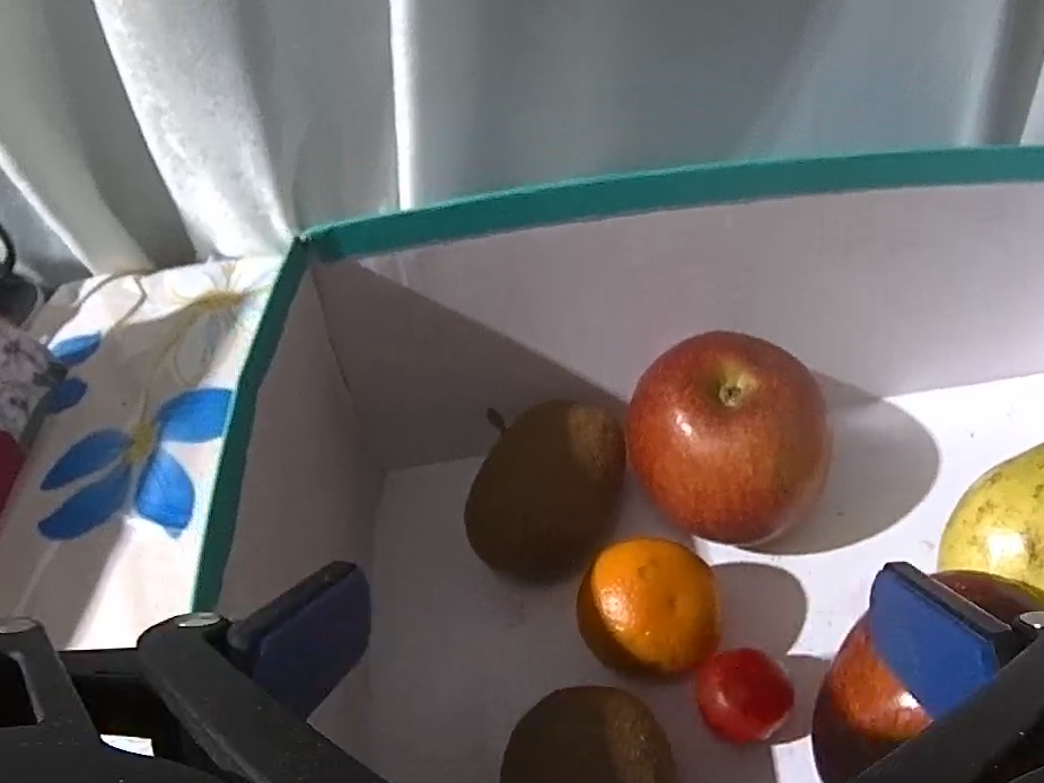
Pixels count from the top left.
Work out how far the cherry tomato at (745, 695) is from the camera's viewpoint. 8 inches from the camera.
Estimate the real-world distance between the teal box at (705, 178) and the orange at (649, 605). Close to 5 inches.
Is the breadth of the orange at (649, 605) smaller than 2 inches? Yes
